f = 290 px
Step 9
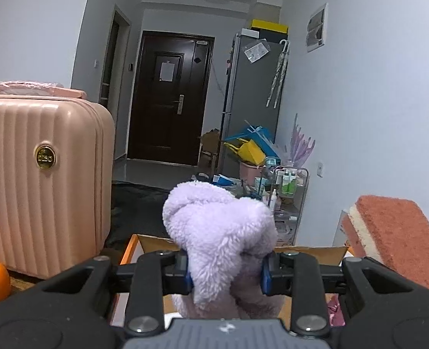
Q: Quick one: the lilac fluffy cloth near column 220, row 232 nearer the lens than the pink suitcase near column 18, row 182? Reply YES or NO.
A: YES
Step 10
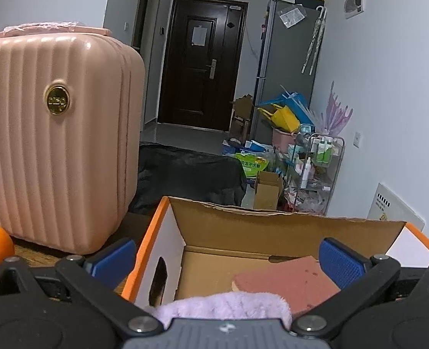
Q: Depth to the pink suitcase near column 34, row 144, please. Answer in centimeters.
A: 23.7 cm
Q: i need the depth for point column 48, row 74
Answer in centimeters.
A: 21.5 cm
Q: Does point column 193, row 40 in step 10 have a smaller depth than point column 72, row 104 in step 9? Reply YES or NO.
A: NO
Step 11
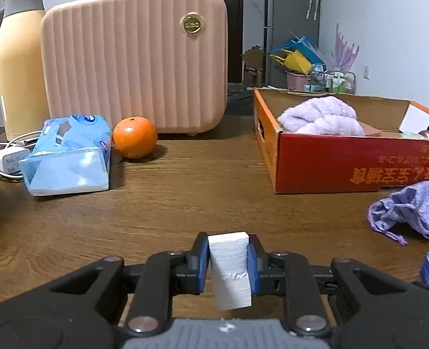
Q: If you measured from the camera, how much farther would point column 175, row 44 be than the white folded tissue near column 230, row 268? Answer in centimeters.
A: 23.9 cm
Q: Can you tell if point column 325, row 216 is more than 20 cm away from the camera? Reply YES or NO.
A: YES
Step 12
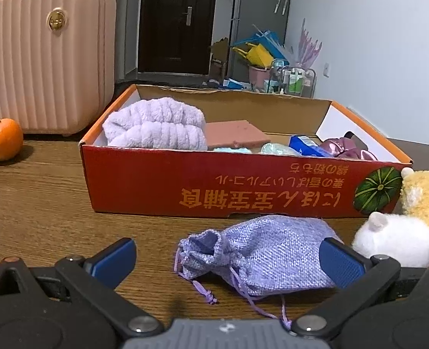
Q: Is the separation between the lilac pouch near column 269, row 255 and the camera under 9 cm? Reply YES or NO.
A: NO
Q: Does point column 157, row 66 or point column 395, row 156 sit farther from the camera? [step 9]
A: Point column 157, row 66
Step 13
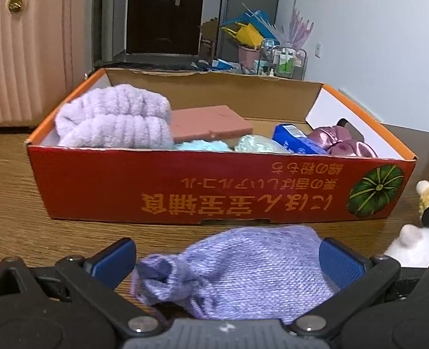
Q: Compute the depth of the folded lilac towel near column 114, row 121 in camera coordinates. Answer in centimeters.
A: 19.1 cm
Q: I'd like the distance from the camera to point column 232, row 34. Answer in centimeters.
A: 244.5 cm
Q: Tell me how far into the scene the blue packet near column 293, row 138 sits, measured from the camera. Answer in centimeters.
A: 25.9 cm
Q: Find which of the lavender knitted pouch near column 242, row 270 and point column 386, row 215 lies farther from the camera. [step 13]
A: Point column 386, row 215
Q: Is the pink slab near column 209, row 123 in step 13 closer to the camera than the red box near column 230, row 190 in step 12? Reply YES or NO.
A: NO
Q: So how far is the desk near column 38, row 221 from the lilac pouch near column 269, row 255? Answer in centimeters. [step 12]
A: 21.4 cm
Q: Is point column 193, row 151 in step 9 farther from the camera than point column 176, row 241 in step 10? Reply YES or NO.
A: YES
